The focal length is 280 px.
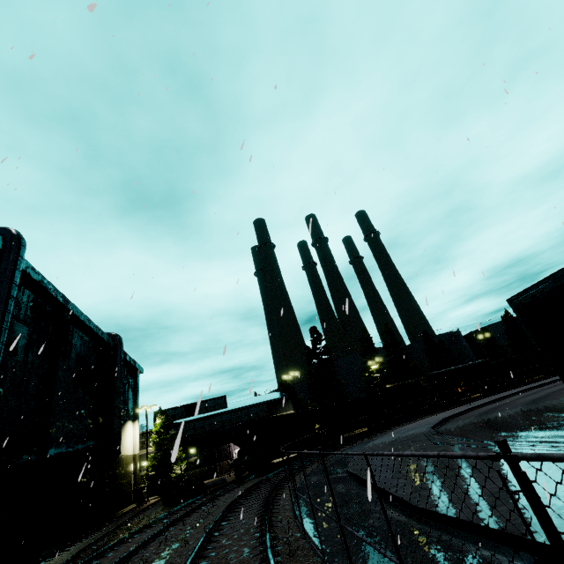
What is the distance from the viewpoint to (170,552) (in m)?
9.98

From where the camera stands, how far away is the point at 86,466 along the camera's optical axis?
23.3 meters

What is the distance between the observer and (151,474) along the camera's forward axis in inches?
1259

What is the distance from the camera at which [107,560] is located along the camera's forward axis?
10.8 m

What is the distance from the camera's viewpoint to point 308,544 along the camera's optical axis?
7.15 meters

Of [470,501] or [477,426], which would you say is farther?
[477,426]

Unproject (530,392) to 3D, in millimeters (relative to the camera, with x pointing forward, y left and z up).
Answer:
(32438, -28535, -12722)

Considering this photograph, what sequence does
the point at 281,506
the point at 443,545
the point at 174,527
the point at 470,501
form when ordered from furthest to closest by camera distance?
the point at 174,527 → the point at 281,506 → the point at 470,501 → the point at 443,545

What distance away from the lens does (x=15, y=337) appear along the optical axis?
17.3 meters

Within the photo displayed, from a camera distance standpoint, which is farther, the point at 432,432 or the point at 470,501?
the point at 432,432

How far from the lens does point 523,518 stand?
1.59 metres

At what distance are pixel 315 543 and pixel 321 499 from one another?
489 centimetres

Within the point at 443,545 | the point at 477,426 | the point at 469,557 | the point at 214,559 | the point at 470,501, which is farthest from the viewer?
the point at 477,426

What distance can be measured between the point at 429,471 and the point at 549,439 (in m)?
5.29

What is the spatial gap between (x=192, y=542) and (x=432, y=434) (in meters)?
16.4

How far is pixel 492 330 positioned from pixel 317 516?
7949cm

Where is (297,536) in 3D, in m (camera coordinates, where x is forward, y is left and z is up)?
(7.85, -0.43, -7.08)

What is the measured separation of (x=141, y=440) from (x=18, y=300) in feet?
94.8

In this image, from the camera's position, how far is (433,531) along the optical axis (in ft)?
21.6

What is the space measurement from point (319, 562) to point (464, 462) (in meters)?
7.21

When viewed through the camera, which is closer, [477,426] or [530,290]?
[530,290]

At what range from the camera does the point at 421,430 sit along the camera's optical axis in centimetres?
2358

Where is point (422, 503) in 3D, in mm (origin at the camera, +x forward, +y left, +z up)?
(7422, -3699, -5833)
